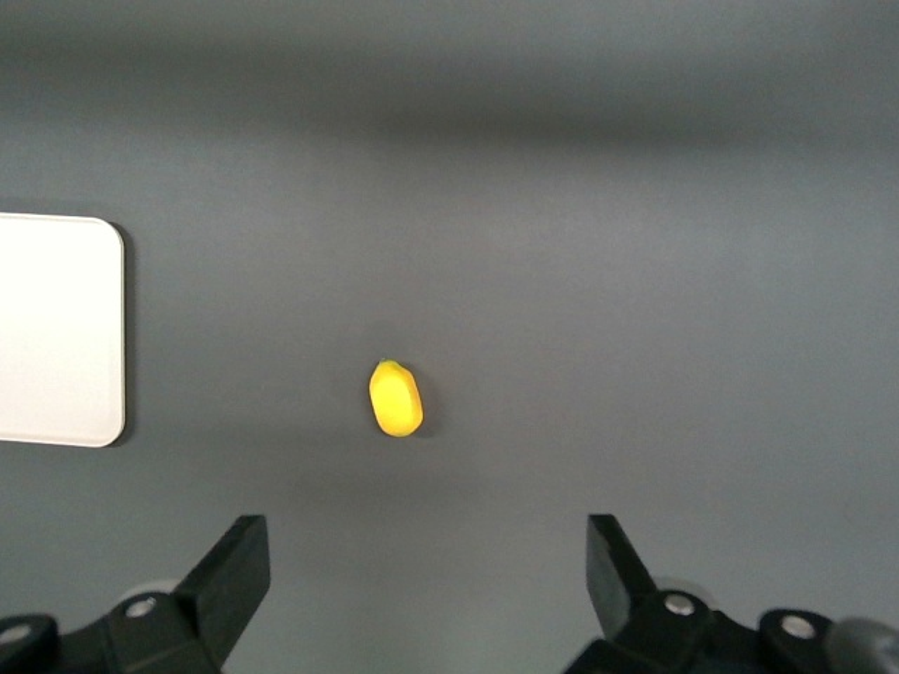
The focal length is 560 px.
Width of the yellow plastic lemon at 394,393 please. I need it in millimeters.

About 47 millimetres.

